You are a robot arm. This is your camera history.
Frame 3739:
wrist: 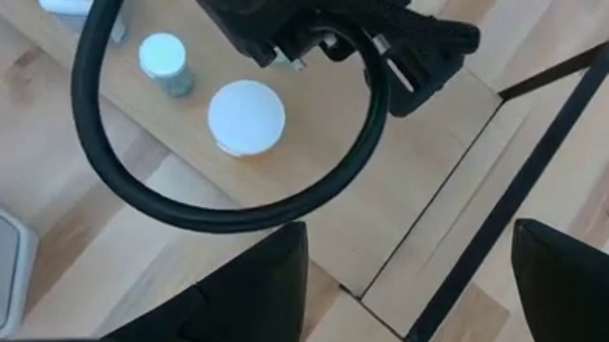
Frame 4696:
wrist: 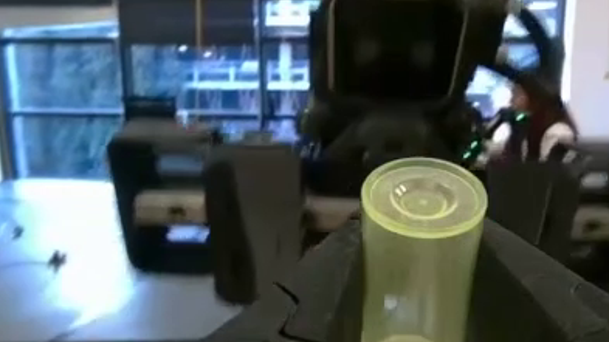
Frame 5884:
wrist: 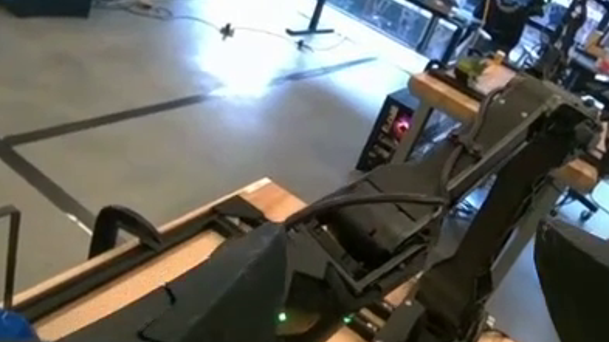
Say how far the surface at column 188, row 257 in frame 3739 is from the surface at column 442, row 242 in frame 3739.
Close to 20.9 cm.
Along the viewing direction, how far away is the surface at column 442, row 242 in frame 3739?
The surface at column 442, row 242 in frame 3739 sits about 42.5 cm away.
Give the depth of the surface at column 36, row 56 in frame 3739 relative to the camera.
It's roughly 40.7 cm from the lens.
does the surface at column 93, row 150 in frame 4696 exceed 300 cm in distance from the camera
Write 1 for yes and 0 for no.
1
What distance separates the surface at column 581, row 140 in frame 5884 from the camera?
Looks like 45.1 cm.
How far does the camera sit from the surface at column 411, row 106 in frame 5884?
Roughly 268.9 cm from the viewpoint.
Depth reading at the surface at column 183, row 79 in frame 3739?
The surface at column 183, row 79 in frame 3739 sits about 34.0 cm away.
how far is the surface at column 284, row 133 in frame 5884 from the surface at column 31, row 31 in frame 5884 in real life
~148.5 cm
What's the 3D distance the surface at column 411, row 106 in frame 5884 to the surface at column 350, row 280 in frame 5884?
About 245.5 cm.
